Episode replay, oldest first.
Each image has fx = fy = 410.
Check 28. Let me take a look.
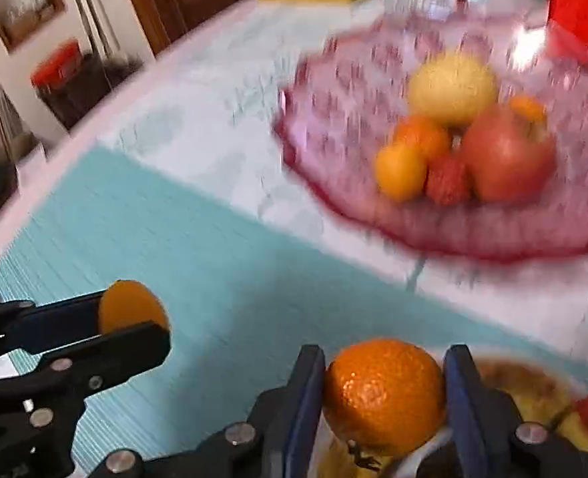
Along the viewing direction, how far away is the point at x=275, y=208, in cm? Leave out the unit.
30.9
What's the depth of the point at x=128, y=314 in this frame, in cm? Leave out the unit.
15.7
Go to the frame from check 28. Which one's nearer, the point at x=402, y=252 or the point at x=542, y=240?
point at x=542, y=240
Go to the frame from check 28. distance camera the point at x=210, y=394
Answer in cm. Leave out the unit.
23.9
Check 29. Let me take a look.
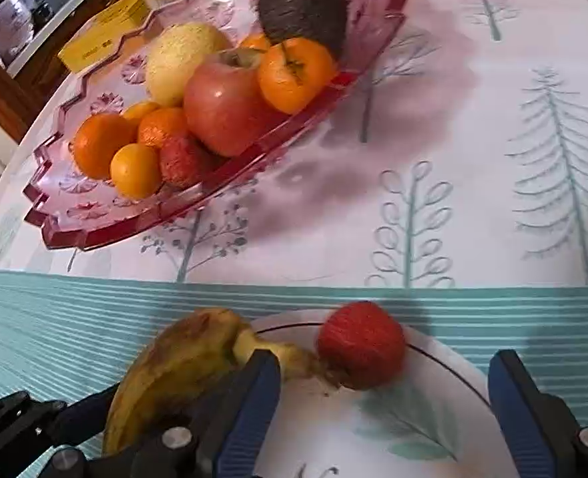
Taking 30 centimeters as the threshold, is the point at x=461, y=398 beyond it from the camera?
No
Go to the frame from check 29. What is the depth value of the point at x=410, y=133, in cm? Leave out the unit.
21.3
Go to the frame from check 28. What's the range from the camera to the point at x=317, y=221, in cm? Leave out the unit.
29.1
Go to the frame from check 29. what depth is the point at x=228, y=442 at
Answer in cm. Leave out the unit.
7.8
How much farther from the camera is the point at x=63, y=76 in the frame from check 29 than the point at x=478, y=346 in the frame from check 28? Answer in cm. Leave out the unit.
104.2
